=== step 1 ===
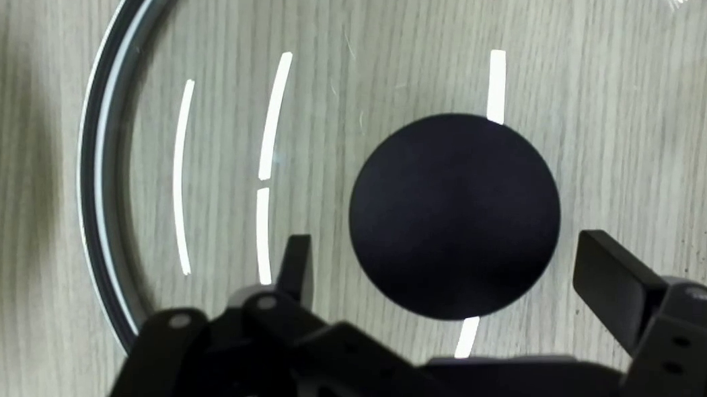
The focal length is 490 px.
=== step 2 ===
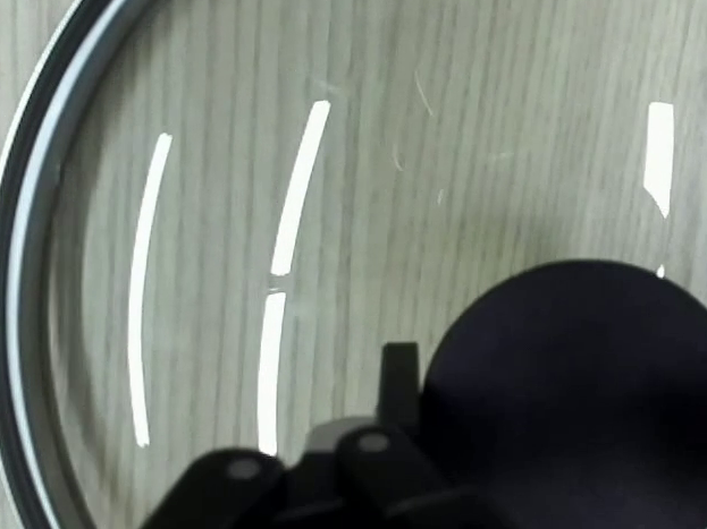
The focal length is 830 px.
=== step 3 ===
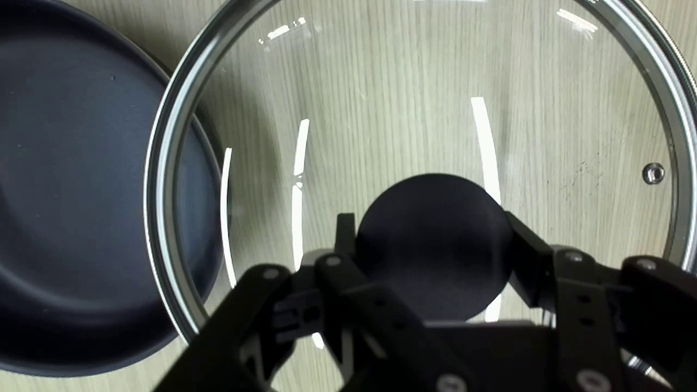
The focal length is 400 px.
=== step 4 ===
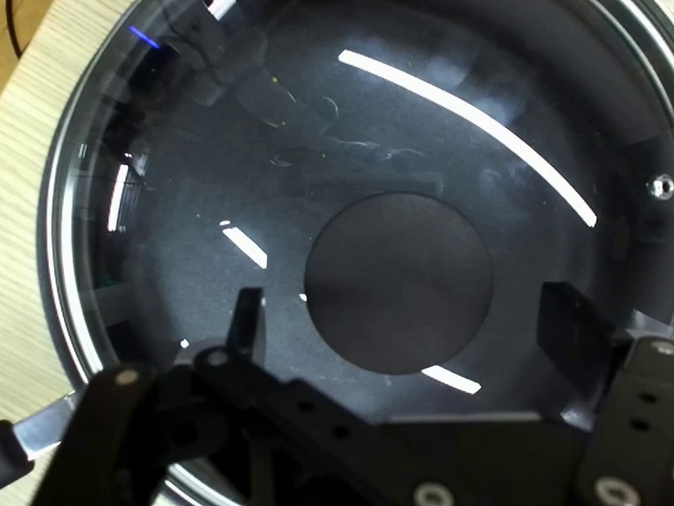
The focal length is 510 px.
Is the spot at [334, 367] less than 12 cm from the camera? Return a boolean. False
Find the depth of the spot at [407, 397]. Approx. 25.0 cm
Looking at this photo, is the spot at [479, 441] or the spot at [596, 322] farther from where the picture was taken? The spot at [596, 322]
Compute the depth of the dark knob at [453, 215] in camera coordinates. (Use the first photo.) Approx. 13.4 cm
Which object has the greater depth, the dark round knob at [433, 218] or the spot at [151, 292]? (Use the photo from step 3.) The spot at [151, 292]
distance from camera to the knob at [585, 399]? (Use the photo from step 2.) Approx. 13.9 cm
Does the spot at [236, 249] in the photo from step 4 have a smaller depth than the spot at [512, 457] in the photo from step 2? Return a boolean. False
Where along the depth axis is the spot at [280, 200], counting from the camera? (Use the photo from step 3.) Approx. 33.2 cm
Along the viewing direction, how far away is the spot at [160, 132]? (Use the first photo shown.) Approx. 19.9 cm
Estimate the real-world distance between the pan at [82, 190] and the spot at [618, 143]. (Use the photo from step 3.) Approx. 43.7 cm
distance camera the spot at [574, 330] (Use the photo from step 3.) Approx. 8.7 cm
